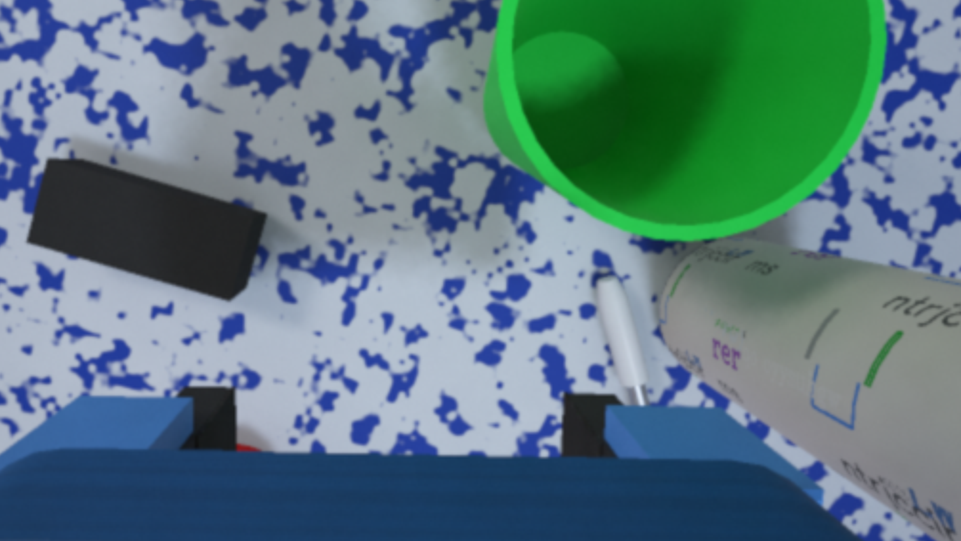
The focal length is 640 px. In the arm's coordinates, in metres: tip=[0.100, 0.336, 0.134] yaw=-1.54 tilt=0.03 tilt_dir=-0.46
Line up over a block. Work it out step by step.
Block: pixel (146, 228)
Going straight down, the gripper lands at: (397, 329)
Error right in the image ≈ -0.081 m
Error up in the image ≈ 0.038 m
Image right, in the arm's axes = (cos(yaw), sin(yaw)) = (cos(-1.54), sin(-1.54)) = (0.031, -1.000)
Image up, in the arm's axes = (-sin(yaw), cos(yaw)) = (1.000, 0.031)
Move = error right × image right + error up × image up = -0.081 × (0.031, -1.000) + 0.038 × (1.000, 0.031) = (0.035, 0.082) m
Target = tip + move = (0.100, 0.336) + (0.035, 0.082) = (0.135, 0.418) m
Distance to move = √(0.035² + 0.082²) = 0.089 m
Already lined up (within 0.02 m)? 0.089 ≥ 0.02, so no
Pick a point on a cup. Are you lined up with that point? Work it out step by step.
Cup: pixel (686, 43)
Going straight down, the gripper lands at: (397, 329)
Error right in the image ≈ 0.081 m
Error up in the image ≈ 0.095 m
Image right, in the arm's axes = (cos(yaw), sin(yaw)) = (cos(-1.54), sin(-1.54)) = (0.031, -1.000)
Image up, in the arm's axes = (-sin(yaw), cos(yaw)) = (1.000, 0.031)
Move = error right × image right + error up × image up = 0.081 × (0.031, -1.000) + 0.095 × (1.000, 0.031) = (0.098, -0.078) m
Target = tip + move = (0.100, 0.336) + (0.098, -0.078) = (0.198, 0.258) m
Distance to move = √(0.098² + (-0.078)²) = 0.125 m
Lined up (within 0.02 m)? 0.125 ≥ 0.02, so no
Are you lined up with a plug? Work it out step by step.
Plug: pixel (623, 339)
Going straight down, the gripper lands at: (397, 329)
Error right in the image ≈ 0.079 m
Error up in the image ≈ 0.000 m
Image right, in the arm's axes = (cos(yaw), sin(yaw)) = (cos(-1.54), sin(-1.54)) = (0.031, -1.000)
Image up, in the arm's axes = (-sin(yaw), cos(yaw)) = (1.000, 0.031)
Move = error right × image right + error up × image up = 0.079 × (0.031, -1.000) + 0.000 × (1.000, 0.031) = (0.002, -0.079) m
Target = tip + move = (0.100, 0.336) + (0.002, -0.079) = (0.102, 0.257) m
Distance to move = √(0.002² + (-0.079)²) = 0.079 m
Lined up (within 0.02 m)? 0.079 ≥ 0.02, so no
